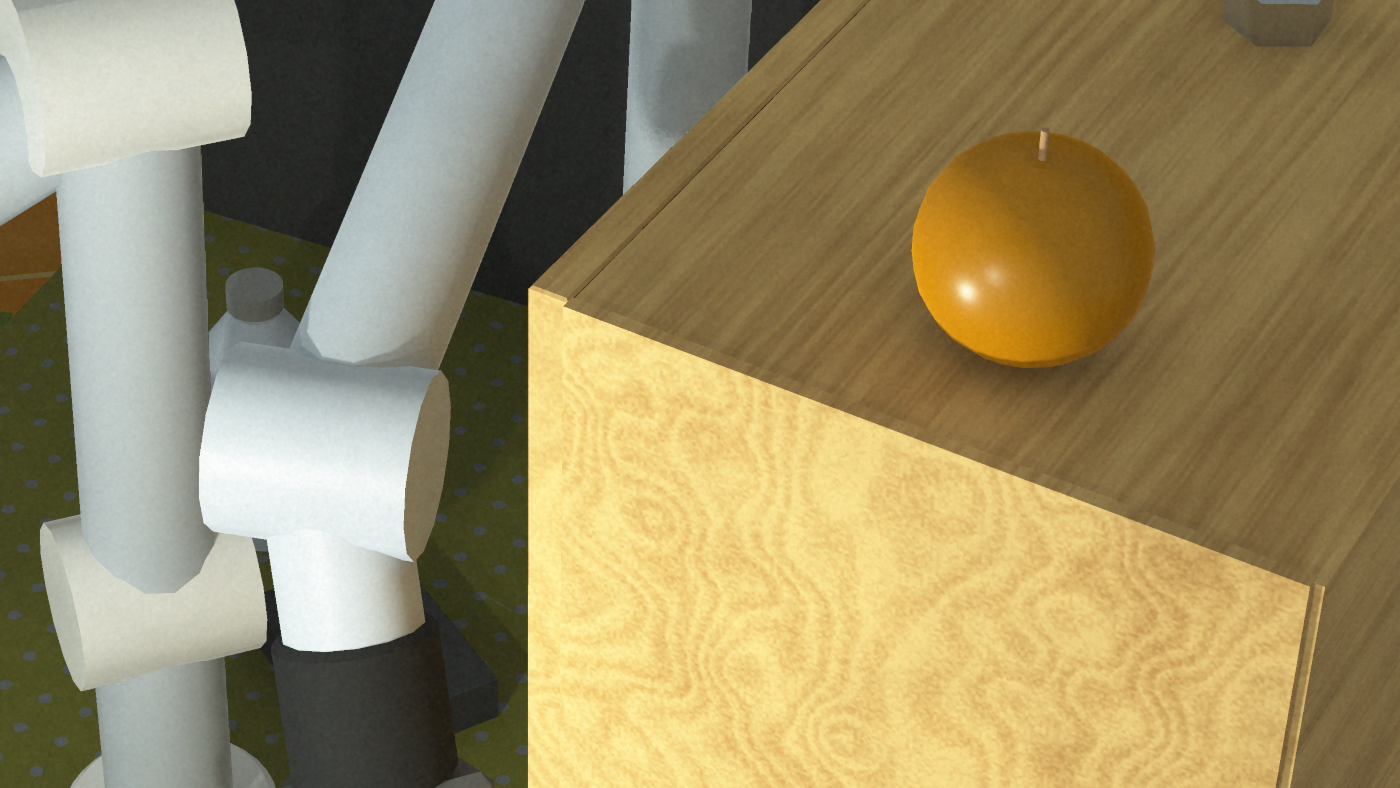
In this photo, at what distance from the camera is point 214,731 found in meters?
1.834

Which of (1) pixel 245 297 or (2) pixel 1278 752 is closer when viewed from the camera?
(2) pixel 1278 752

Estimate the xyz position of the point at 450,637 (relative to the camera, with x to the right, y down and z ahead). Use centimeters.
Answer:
(-12.9, 12.5, 199.3)

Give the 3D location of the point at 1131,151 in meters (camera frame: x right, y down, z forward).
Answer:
(0.138, -0.078, 1.239)

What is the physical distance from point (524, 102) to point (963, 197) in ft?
1.367

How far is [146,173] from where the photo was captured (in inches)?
62.65

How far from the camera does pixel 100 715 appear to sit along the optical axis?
72.20 inches

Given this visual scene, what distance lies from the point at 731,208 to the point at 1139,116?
5.67 inches

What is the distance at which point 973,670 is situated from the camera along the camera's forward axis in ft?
3.817

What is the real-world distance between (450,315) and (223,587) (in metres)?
0.341

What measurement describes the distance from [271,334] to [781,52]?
2.567 ft

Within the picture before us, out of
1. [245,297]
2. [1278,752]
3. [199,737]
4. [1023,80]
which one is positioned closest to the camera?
[1278,752]

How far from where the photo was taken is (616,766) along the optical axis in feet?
4.178

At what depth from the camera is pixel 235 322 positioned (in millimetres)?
2014

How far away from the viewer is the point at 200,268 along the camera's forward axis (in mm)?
1653

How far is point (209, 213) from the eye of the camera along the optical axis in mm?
2319

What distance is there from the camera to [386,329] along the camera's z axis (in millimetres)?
1447

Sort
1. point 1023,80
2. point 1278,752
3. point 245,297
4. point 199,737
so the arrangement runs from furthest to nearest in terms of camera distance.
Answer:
point 245,297 > point 199,737 > point 1023,80 > point 1278,752

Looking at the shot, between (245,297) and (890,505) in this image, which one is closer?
(890,505)

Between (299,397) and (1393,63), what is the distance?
16.45 inches

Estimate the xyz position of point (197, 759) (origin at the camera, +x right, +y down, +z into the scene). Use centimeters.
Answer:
(-23.8, 17.3, 183.4)

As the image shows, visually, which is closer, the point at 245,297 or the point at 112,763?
the point at 112,763

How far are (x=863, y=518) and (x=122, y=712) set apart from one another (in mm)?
740
